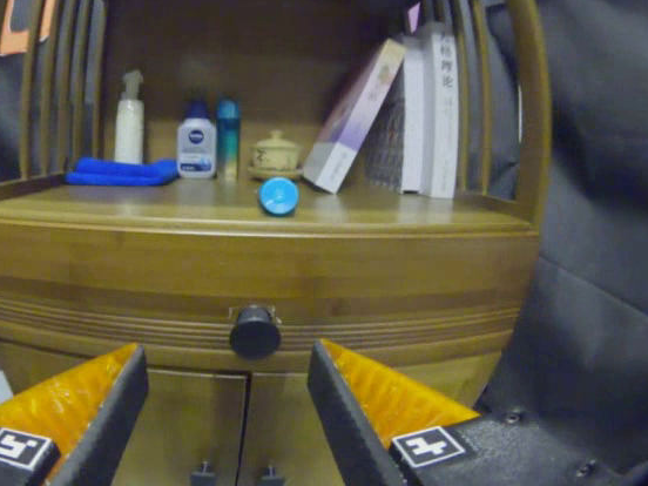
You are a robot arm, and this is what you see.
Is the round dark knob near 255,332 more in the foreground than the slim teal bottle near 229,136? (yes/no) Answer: Yes
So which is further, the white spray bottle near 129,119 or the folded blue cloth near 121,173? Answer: white spray bottle
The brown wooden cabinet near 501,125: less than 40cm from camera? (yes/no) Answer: No
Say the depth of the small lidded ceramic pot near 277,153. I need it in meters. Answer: 0.53
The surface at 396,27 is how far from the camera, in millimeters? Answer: 575
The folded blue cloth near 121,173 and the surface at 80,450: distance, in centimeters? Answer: 45
